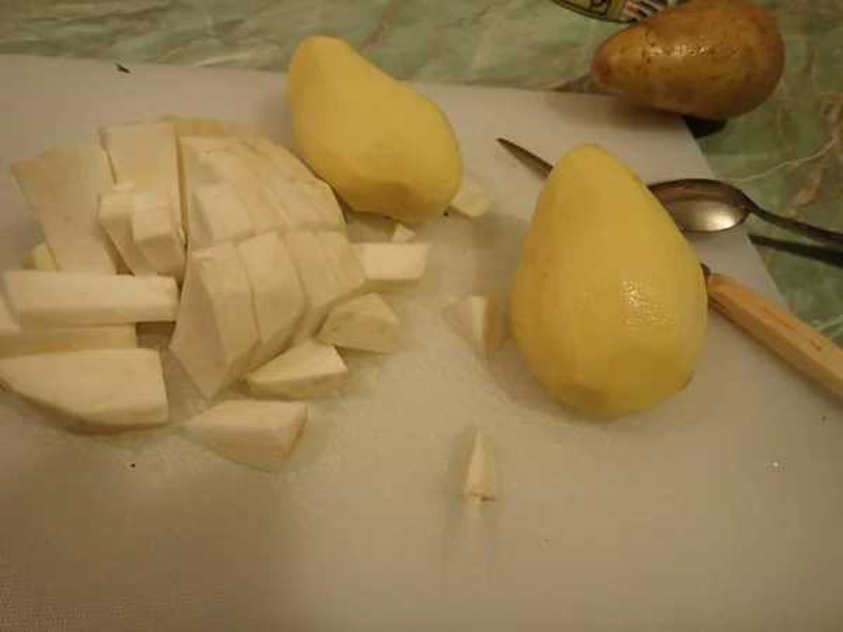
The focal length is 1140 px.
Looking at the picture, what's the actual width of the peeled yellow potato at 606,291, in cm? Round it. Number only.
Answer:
7
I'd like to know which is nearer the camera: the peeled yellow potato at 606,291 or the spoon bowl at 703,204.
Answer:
peeled yellow potato
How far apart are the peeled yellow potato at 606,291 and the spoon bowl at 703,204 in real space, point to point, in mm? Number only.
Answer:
129
